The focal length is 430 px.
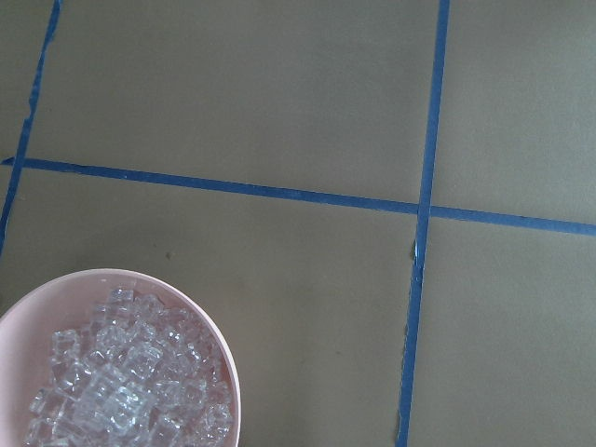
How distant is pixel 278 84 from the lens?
1.419 feet

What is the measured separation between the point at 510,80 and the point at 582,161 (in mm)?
102

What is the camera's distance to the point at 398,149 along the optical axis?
0.42 meters

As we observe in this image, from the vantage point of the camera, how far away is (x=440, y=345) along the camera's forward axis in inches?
15.26

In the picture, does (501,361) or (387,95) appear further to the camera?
(387,95)

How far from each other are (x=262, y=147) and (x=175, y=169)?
0.09 metres

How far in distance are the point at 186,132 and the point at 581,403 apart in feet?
1.44

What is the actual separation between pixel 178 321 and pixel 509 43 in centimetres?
41.0

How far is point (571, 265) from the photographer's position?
39.1 centimetres

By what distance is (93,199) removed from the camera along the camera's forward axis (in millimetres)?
426

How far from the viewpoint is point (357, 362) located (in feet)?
1.28

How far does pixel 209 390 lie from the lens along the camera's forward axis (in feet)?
1.16

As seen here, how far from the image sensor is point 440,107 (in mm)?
420

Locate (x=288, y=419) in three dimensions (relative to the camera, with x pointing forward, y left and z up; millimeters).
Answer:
(386, 10, -177)

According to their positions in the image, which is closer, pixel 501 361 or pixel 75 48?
pixel 501 361

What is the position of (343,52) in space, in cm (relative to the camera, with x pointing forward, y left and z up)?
(43.4, -4.4, 17.1)

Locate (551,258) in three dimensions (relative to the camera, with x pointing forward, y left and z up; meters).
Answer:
(0.393, -0.231, -0.033)

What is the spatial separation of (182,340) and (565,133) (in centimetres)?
39.9

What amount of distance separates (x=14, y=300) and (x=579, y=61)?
598mm

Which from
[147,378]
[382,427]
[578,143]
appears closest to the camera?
[147,378]

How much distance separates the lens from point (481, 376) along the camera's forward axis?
38.2cm

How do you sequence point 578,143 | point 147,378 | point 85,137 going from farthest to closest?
point 85,137 > point 578,143 > point 147,378

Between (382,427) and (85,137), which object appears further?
(85,137)
